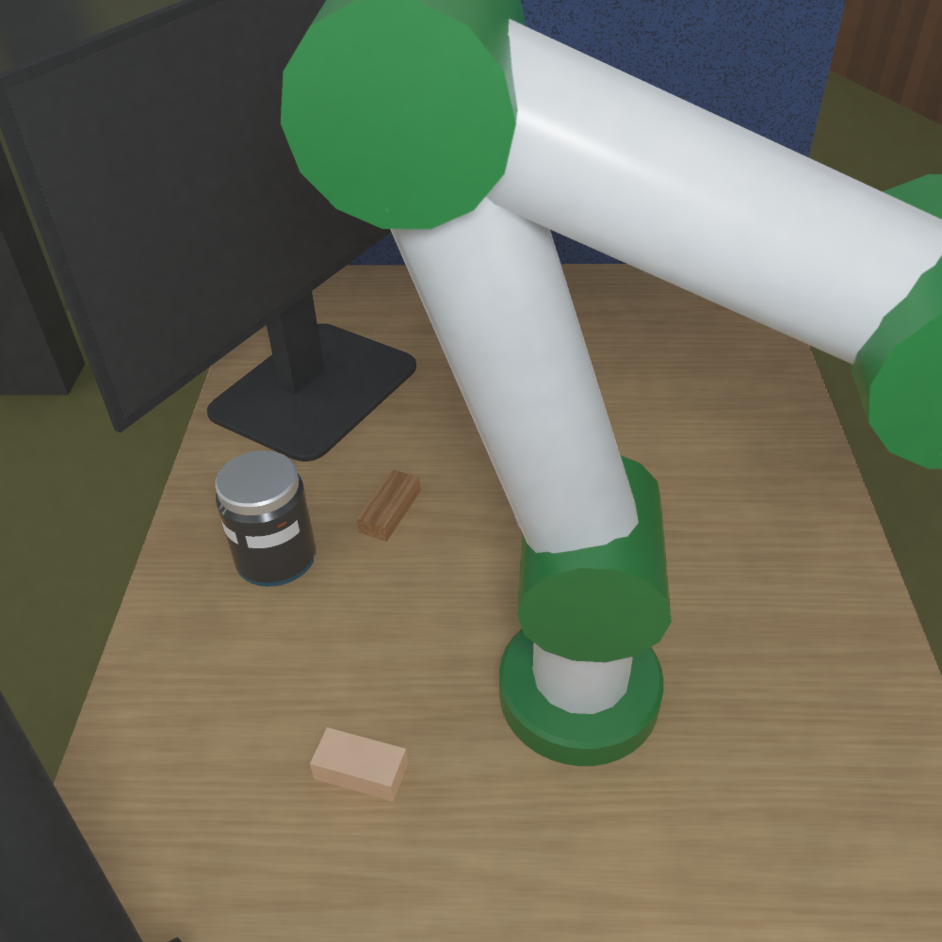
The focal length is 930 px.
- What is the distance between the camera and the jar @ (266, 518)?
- The jar @ (266, 518) sits about 83.8 cm away.
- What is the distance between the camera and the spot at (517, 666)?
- The spot at (517, 666) sits about 79.0 cm away.
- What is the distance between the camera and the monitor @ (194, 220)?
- The monitor @ (194, 220) sits about 85.8 cm away.
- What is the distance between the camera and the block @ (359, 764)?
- The block @ (359, 764) sits about 73.9 cm away.
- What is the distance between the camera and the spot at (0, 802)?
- The spot at (0, 802) sits about 38.8 cm away.
